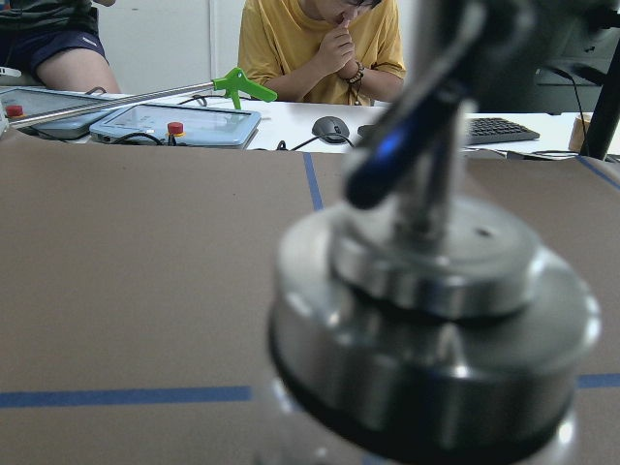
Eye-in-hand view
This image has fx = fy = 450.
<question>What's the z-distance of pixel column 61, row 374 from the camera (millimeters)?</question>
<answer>253 mm.</answer>
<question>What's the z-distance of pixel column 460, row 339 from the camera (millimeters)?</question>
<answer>107 mm.</answer>
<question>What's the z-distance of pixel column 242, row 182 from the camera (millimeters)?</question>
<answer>503 mm.</answer>
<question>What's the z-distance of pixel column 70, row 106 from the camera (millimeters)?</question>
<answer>967 mm.</answer>
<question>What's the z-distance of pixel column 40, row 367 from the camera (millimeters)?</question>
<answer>256 mm.</answer>
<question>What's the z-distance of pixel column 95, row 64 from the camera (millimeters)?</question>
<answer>1317 mm.</answer>
